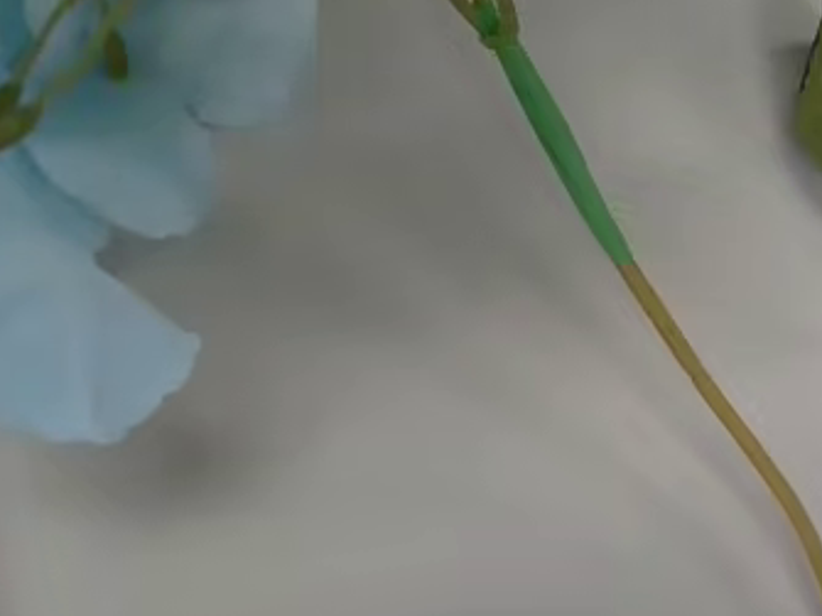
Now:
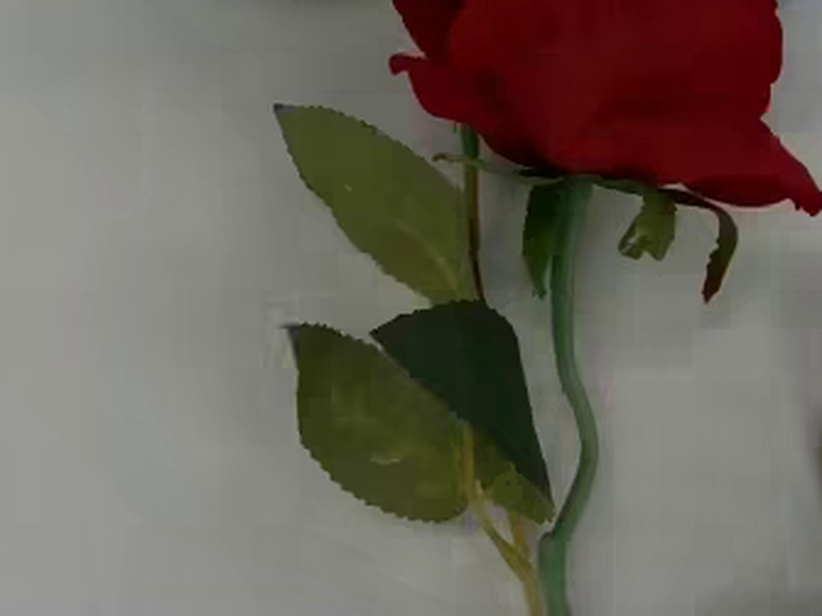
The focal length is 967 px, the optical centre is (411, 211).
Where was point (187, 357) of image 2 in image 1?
[658, 28]
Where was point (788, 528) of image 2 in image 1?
out of view
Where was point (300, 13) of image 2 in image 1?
out of view
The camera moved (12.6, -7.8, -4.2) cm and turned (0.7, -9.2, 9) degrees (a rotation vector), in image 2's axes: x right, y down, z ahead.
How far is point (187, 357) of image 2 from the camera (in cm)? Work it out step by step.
In image 1: (658, 28)
Lens distortion: small
With the camera's turn undone = (658, 28) rotated by (-0.7, 9.2, -9) degrees = (797, -20)
Shift in x = 797 - 187 = 610 px
Pixels from centre = 797 - 411 = 386 px
Depth = (focal length * move right - pixels from centre * move ahead) / shift = (967 * 12.6 - 386 * (-4.2)) / 610 = (12184.2 - (-1621.2)) / 610 = 13805.4 / 610 = 22.6 cm
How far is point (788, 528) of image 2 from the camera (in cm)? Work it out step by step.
In image 1: out of view, so can't triangulate
Depth ≈ 22.9 cm
